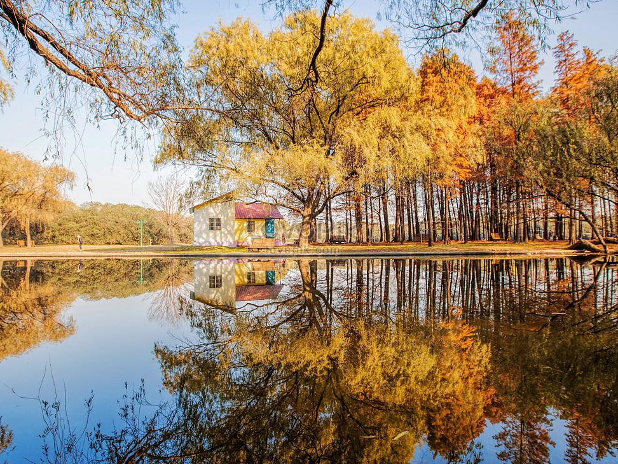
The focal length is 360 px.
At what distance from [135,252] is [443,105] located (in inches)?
834

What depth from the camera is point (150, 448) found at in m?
2.16

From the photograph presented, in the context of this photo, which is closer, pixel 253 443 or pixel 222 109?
pixel 253 443

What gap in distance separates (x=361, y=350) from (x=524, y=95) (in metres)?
25.9

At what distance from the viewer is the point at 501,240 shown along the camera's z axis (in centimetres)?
2674

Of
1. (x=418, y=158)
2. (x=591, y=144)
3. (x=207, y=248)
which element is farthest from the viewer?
(x=207, y=248)

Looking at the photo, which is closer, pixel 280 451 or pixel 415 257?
pixel 280 451

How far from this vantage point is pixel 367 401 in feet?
8.94

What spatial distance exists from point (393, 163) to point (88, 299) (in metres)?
14.2

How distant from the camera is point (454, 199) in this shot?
29965mm

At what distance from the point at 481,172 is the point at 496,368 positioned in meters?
24.3

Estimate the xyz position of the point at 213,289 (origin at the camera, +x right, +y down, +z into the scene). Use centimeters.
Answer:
(-243, 147, 894)

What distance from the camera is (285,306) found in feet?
21.2

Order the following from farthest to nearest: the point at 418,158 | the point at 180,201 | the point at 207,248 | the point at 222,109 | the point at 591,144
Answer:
the point at 207,248 → the point at 180,201 → the point at 418,158 → the point at 591,144 → the point at 222,109

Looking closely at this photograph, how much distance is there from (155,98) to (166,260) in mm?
16497

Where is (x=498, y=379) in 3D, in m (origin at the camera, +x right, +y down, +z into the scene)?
(1.64, 1.27, 3.09)

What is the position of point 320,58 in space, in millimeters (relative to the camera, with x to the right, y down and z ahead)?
(502, -8148, 16875)

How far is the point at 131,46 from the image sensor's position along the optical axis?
4.45 m

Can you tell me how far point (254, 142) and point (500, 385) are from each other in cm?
1859

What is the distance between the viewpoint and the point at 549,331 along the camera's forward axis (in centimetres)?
456

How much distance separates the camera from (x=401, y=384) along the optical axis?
119 inches

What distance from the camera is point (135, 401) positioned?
2773 millimetres

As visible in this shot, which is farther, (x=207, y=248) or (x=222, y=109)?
(x=207, y=248)
